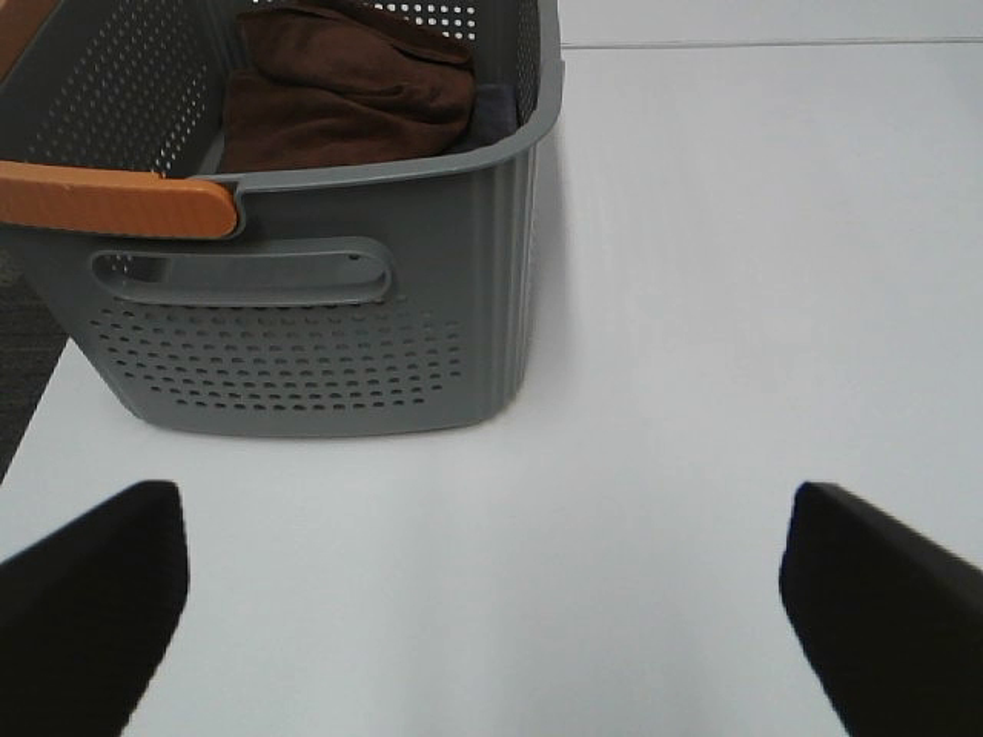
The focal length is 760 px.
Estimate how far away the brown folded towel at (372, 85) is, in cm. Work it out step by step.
Actual size ≈ 17.9 cm
Edges: (228, 85), (475, 85)
Size in the image = 475 - 228 = 247 px
Depth = focal length · actual size / size in the image = 760 · 17.9 / 247 = 55.1 cm
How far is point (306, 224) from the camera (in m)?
0.277
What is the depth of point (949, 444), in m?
0.397
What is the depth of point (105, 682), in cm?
9.8
